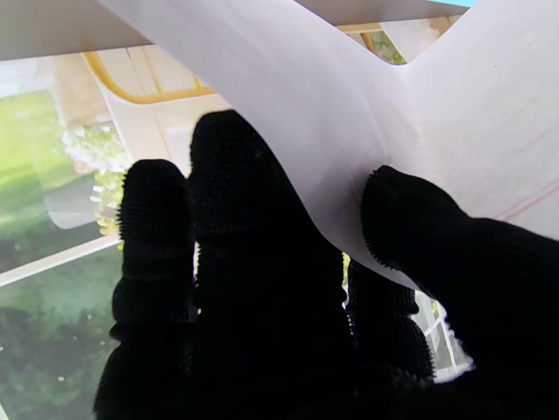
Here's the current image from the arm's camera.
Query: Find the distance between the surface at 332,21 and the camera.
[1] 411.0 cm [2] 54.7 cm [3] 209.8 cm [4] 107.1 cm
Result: [2]
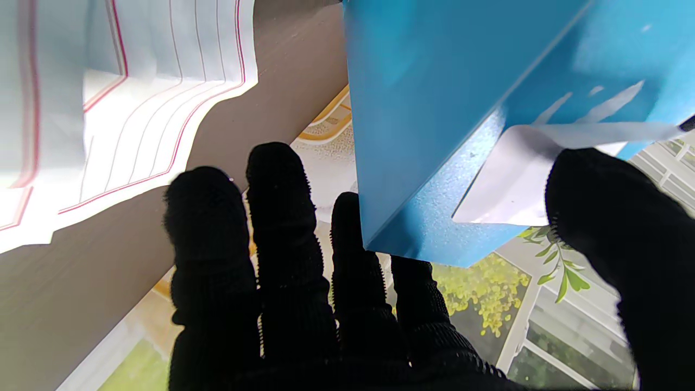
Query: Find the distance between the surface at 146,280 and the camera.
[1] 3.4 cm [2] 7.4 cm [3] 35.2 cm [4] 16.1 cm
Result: [3]
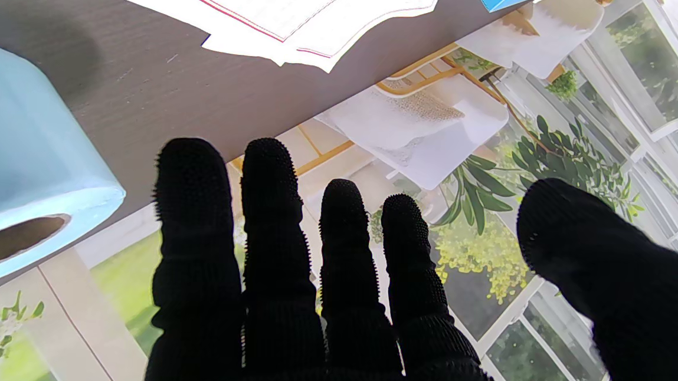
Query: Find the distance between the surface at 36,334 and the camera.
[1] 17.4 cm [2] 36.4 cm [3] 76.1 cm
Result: [2]
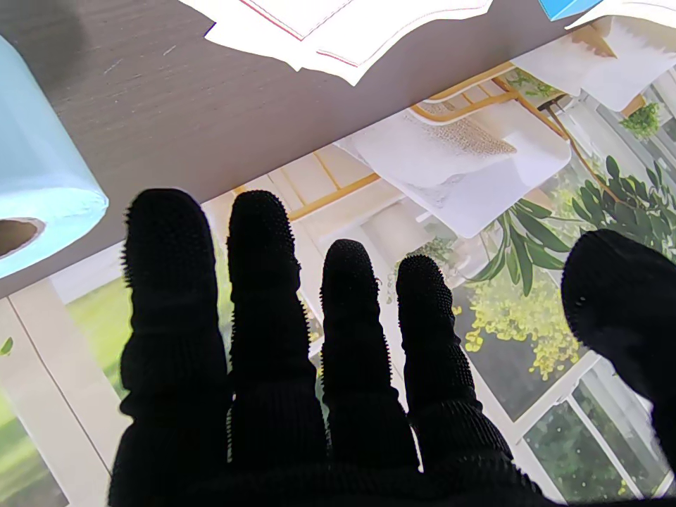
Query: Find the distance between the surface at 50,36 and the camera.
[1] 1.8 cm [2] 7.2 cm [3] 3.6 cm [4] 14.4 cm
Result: [4]
